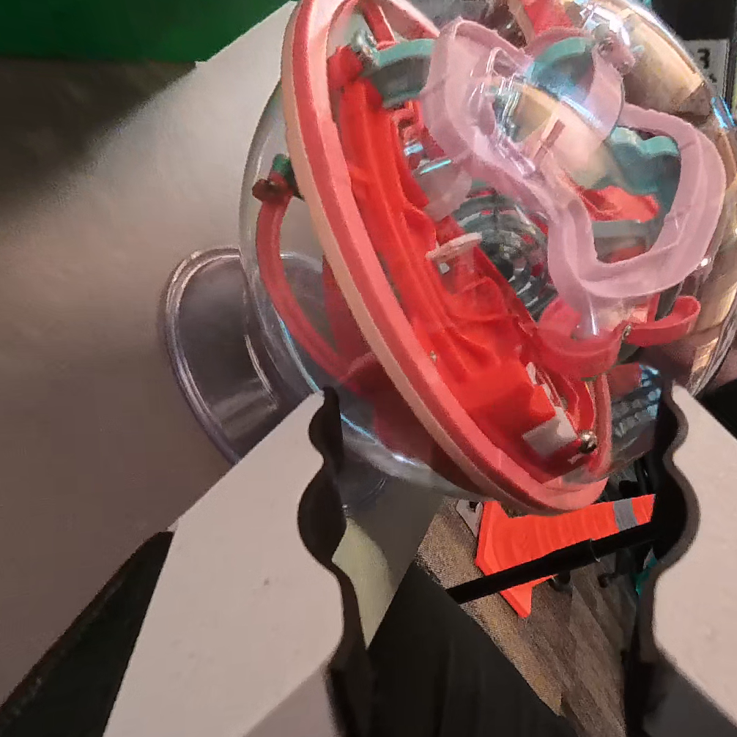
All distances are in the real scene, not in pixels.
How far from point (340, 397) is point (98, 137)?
13.8 cm

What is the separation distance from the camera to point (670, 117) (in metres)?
0.14

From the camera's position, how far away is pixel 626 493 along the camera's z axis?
2.81 m

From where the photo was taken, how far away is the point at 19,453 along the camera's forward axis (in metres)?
0.15

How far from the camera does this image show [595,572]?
2.47m

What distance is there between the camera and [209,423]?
197 millimetres

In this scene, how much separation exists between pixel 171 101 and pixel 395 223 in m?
0.18

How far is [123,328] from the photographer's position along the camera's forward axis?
19.3cm

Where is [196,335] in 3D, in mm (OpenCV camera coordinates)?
(-52, -8, 214)

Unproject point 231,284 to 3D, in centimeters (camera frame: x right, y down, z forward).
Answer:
(-4.6, -2.8, 24.0)

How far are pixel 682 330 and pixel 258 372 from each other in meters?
0.15

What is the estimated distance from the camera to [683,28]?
0.936ft

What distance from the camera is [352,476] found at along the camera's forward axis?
24.0 centimetres

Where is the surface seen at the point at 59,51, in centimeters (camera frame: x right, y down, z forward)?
(-8.8, -9.3, 22.2)

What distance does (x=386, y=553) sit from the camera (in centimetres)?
23.3
